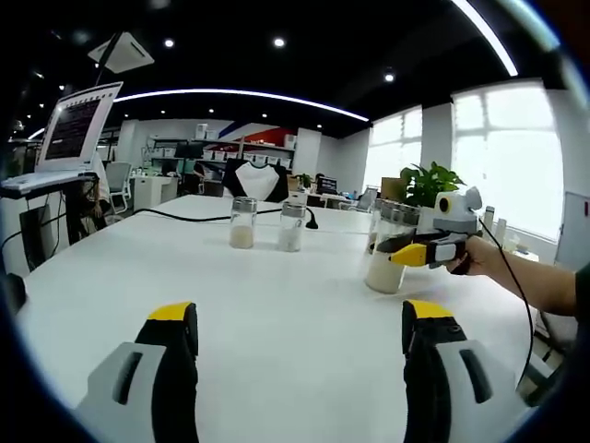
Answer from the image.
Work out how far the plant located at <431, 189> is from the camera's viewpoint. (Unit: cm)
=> 75.3 cm.
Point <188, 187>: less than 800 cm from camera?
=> Yes.
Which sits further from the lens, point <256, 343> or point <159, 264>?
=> Point <159, 264>.
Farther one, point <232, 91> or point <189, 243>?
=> Point <232, 91>.
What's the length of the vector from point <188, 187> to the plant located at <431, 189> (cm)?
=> 439.6 cm.
